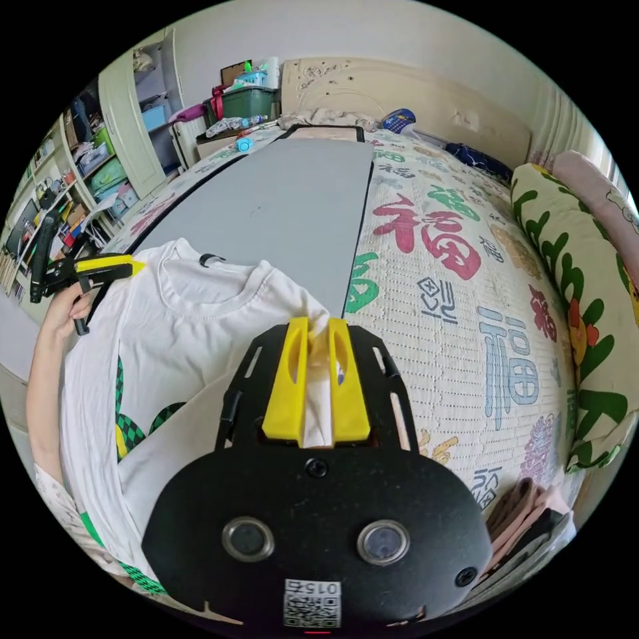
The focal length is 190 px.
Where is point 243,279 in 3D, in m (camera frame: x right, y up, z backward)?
(-0.096, 0.057, -0.223)

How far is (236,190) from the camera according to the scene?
38.5 cm

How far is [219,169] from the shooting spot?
0.50 metres

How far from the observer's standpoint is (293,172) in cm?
42.0

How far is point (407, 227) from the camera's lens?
0.981 feet

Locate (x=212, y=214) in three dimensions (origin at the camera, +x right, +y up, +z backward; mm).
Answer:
(-236, 242, -334)

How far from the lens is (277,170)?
0.43 metres

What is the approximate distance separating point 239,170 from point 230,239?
1.345 ft

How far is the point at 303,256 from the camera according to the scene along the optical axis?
26.2 centimetres

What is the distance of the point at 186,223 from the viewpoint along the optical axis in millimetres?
327

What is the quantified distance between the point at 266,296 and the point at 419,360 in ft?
0.64

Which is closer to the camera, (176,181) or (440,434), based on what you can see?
(440,434)

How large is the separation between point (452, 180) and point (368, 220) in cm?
55.3

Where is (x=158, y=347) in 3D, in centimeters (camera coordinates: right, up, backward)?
(-21.2, -2.9, -19.2)

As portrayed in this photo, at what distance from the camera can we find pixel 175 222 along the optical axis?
1.106ft

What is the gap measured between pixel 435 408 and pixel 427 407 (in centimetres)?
1.1

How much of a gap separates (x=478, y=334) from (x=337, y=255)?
0.24 meters

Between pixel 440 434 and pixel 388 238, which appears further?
pixel 388 238

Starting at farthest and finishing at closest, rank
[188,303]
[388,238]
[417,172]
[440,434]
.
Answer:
[417,172]
[388,238]
[188,303]
[440,434]

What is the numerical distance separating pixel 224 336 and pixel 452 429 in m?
0.28

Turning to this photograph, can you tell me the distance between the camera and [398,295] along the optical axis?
236 mm

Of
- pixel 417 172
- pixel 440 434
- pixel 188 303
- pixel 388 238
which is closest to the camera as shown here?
pixel 440 434

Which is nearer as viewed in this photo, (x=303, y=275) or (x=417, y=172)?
(x=303, y=275)
